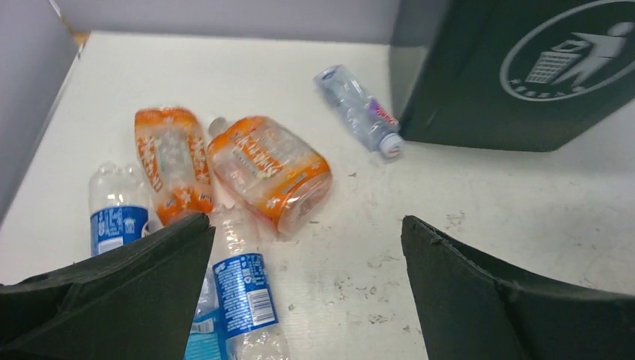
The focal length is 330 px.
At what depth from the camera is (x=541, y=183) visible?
477 millimetres

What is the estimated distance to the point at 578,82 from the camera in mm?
352

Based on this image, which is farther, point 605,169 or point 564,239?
point 605,169

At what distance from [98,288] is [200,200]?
13.16 inches

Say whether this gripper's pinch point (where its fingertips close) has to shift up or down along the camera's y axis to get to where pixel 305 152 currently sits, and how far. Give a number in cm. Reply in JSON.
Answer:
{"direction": "up", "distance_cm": 5.6}

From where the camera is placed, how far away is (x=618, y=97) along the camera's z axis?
372mm

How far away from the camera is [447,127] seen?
45.2 centimetres

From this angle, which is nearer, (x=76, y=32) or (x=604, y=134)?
(x=604, y=134)

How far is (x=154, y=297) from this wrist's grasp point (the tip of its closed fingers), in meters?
0.070

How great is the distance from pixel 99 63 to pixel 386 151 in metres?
0.495

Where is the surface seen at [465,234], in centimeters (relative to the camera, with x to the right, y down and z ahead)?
(20.0, 6.7, 43.2)

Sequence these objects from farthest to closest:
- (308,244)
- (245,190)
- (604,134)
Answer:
(604,134), (308,244), (245,190)

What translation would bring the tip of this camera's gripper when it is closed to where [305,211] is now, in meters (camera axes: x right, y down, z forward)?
(-0.008, 0.018, 0.255)

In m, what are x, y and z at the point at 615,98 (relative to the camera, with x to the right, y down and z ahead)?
(0.351, -0.100, 0.374)

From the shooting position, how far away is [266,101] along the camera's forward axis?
520 millimetres

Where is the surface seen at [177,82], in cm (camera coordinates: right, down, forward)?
(-22.7, -16.5, 52.8)

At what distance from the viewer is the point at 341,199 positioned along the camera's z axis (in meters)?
0.446

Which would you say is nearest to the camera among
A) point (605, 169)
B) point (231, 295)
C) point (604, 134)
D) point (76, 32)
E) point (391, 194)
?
point (231, 295)

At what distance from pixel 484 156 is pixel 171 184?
1.464ft

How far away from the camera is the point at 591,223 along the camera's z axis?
45.0 centimetres

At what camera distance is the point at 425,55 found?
35.9 cm

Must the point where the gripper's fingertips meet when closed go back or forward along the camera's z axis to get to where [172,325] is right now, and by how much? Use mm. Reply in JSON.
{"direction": "back", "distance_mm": 40}

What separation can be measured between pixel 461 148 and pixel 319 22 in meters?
0.322

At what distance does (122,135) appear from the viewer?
0.474m

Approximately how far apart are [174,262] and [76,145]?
468 mm

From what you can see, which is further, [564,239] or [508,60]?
[564,239]

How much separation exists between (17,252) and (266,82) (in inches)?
15.99
